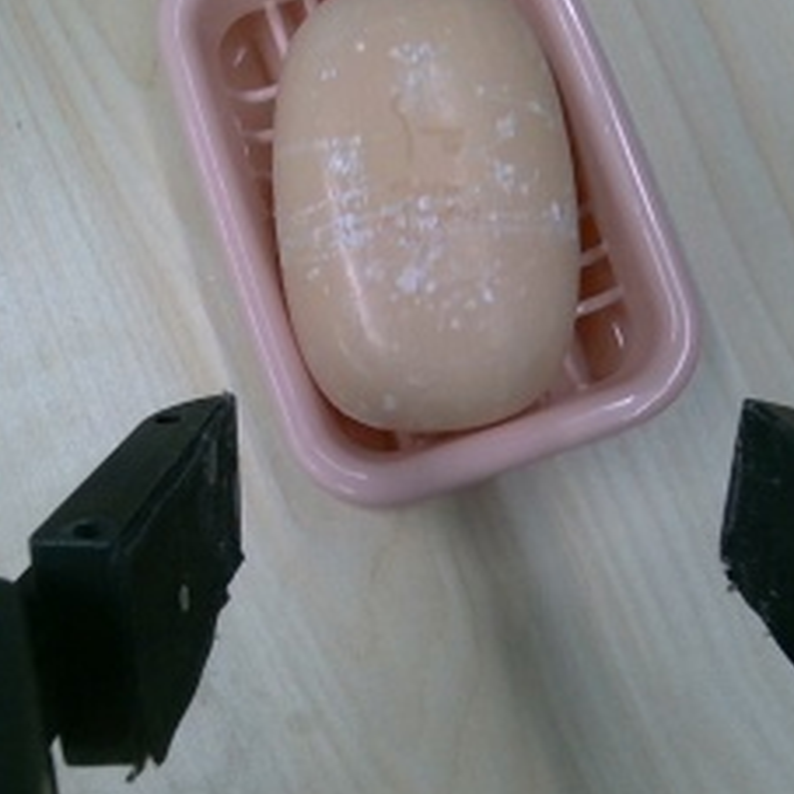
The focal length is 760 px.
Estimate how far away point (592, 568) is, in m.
0.172
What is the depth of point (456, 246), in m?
0.132
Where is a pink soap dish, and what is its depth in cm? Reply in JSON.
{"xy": [232, 15], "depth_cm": 15.4}
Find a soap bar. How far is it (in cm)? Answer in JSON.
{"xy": [428, 208], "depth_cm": 13.3}
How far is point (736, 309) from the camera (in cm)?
17.8
